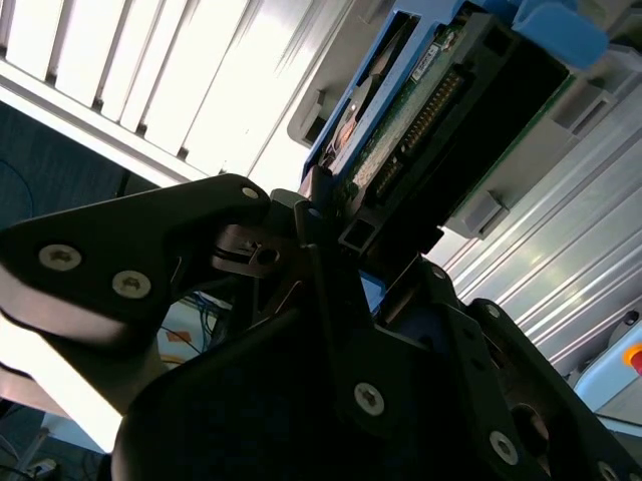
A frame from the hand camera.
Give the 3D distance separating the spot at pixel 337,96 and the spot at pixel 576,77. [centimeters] Around 18.3 cm.
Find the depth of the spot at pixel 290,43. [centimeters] Around 30.6 cm.
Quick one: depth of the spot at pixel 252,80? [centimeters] Around 32.3 cm.
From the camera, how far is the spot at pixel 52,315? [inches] Around 2.6 in.
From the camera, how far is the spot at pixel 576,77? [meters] Around 0.301 m.
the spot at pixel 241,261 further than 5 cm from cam Yes.
